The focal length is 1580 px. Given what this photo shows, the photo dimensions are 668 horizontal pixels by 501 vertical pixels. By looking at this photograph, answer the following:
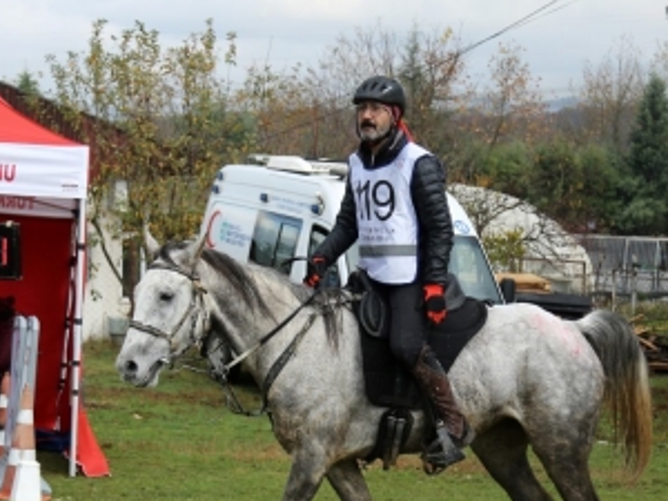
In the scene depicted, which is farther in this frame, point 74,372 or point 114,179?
point 114,179

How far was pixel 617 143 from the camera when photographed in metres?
66.9

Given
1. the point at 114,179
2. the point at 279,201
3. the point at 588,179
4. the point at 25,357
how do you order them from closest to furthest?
the point at 25,357 → the point at 279,201 → the point at 114,179 → the point at 588,179

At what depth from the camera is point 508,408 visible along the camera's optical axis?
8262 millimetres

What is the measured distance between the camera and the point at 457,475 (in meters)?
15.0

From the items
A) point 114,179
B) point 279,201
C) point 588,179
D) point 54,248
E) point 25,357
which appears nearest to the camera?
point 25,357

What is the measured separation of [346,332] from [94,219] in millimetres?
19515

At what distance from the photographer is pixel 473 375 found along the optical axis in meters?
8.16

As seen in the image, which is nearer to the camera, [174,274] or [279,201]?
[174,274]

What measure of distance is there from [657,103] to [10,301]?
41565mm

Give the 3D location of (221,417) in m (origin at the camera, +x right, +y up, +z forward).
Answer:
(-1.37, -2.03, 19.10)

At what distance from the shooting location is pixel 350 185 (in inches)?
328

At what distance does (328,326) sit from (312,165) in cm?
1359

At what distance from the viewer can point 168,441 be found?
16.5m

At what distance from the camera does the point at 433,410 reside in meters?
8.01

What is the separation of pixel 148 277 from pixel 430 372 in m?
1.50

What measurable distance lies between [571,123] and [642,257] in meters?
26.6

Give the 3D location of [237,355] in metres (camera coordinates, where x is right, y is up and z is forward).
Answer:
(-0.49, -0.53, 8.03)

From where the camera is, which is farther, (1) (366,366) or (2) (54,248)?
(2) (54,248)

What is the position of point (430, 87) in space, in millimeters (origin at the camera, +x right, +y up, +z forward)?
(2043, 3450, 33940)

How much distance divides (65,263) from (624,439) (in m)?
8.59

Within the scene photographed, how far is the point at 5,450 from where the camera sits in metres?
13.0

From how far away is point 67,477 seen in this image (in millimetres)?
13464
